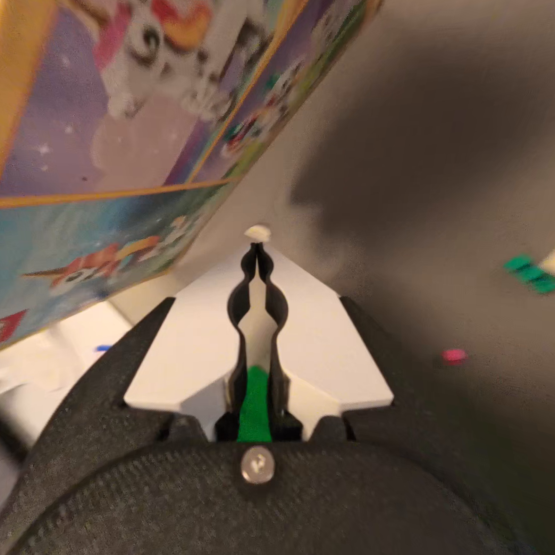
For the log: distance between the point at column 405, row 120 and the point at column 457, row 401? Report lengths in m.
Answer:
Roughly 0.18 m.
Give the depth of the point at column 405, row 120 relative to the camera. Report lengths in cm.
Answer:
15 cm.
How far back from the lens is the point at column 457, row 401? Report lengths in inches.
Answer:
The camera is 8 in from the point at column 457, row 401.
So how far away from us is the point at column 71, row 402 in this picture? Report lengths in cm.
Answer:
Maybe 6 cm.
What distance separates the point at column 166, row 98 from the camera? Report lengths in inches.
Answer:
I'd say 3 in.
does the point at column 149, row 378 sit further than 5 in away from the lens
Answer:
no
